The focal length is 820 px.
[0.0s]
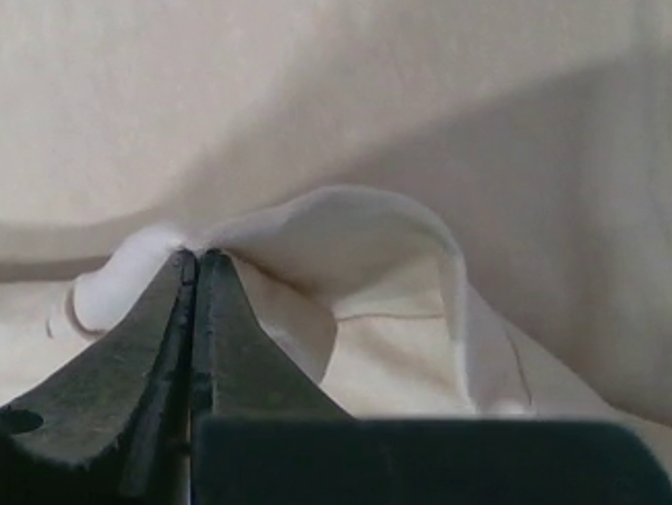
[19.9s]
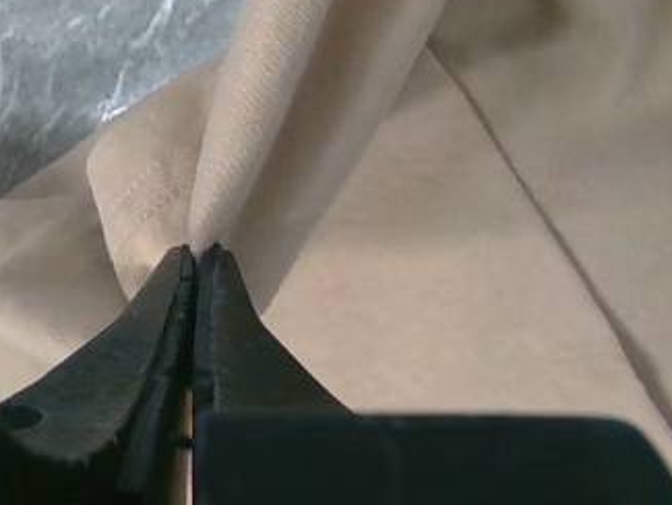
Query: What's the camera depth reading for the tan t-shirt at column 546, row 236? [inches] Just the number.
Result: 9.0
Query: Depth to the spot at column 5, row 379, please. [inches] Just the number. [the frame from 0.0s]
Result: 15.8
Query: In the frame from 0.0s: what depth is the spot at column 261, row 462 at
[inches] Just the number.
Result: 1.3
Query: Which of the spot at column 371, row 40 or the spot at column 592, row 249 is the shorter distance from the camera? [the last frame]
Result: spot at column 371, row 40
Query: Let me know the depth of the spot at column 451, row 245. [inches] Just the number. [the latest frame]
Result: 9.4
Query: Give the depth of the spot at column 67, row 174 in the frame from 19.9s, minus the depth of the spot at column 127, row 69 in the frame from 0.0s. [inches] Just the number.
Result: -1.7
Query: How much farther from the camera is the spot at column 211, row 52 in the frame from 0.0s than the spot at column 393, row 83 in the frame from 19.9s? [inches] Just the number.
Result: 4.2
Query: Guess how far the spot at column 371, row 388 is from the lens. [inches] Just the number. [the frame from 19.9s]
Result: 10.2
